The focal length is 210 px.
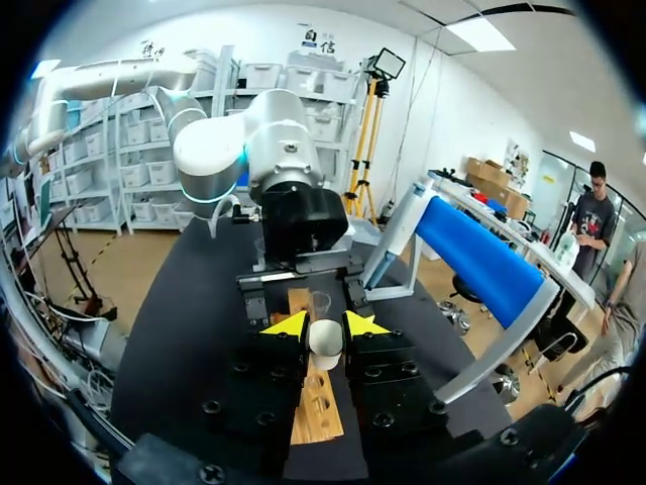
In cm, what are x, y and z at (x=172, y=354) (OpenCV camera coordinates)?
(-27.1, 20.5, 25.4)

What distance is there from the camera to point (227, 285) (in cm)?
43.6

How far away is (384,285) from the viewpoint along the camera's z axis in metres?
0.51

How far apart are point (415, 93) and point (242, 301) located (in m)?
2.82

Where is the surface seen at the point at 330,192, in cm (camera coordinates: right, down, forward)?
(0.3, -3.6, 17.3)

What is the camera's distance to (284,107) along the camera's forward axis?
25.6 cm

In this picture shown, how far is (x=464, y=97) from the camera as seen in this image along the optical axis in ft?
7.00

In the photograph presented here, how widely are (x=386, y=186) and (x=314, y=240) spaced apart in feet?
8.56

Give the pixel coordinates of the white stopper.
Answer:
(325, 345)

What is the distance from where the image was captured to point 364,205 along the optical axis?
103.49 inches

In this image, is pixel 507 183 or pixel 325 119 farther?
pixel 507 183

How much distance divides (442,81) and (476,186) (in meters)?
1.63

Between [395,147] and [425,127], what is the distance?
1.828 ft

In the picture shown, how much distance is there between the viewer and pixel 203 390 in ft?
0.73

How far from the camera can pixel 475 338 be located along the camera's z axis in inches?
47.70

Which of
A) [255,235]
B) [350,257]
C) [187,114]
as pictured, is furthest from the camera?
[255,235]

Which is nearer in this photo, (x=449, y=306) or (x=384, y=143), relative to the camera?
(x=449, y=306)

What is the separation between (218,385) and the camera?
0.24 metres
